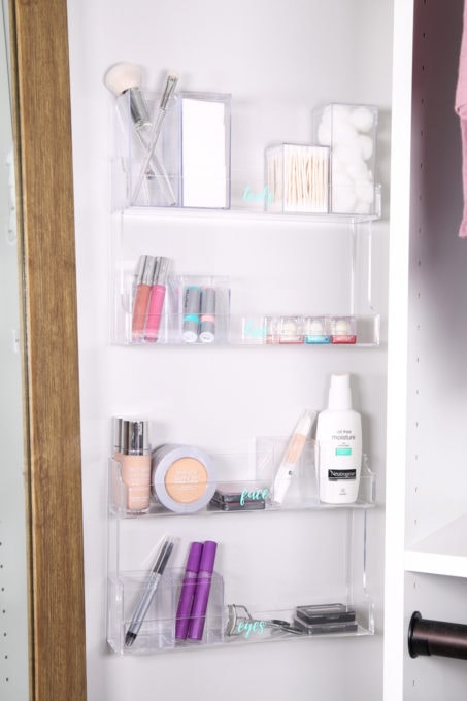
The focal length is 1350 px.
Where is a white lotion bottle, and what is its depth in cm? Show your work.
Position in the image: (338, 445)
Endpoints: (337, 503), (339, 373)
Size in the image = sqrt((339 - 337)^2 + (503 - 373)^2) = 130 px
Real size: about 16.5 cm
Depth = focal length * real size / size in the image = 1350 * 16.5 / 130 = 171.3 cm
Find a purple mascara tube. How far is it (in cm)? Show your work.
Position in the image: (188, 591)
Endpoints: (178, 639), (197, 542)
Size in the image = sqrt((197 - 178)^2 + (639 - 542)^2) = 99 px
Real size: about 12.2 cm
Depth = focal length * real size / size in the image = 1350 * 12.2 / 99 = 166.4 cm
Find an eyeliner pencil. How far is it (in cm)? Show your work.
Position in the image: (148, 593)
Endpoints: (126, 646), (170, 540)
Size in the image = sqrt((170 - 126)^2 + (646 - 540)^2) = 115 px
Real size: about 14.1 cm
Depth = focal length * real size / size in the image = 1350 * 14.1 / 115 = 165.5 cm
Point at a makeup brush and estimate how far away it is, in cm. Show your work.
Position in the image: (138, 117)
Endpoints: (119, 63), (170, 204)
Size in the image = sqrt((170 - 119)^2 + (204 - 63)^2) = 150 px
Real size: about 18.1 cm
Depth = focal length * real size / size in the image = 1350 * 18.1 / 150 = 162.9 cm
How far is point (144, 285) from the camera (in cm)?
163.7
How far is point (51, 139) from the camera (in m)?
1.53
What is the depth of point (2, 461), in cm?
154.0
